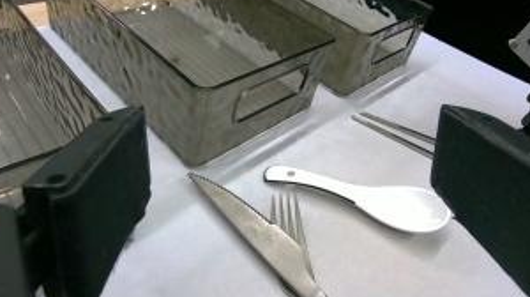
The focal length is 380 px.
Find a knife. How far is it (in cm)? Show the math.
Position in the image: (281, 251)
Edge pixels: (256, 248), (278, 228)
Apparent size = sqrt((278 - 256)^2 + (248 - 228)^2) = 30 px
Actual size: about 1.9 cm
Distance from the camera = focal length * actual size / apparent size = 380 * 1.9 / 30 = 24.1 cm
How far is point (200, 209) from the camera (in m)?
0.264
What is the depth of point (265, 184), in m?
0.292
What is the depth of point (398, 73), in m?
0.469
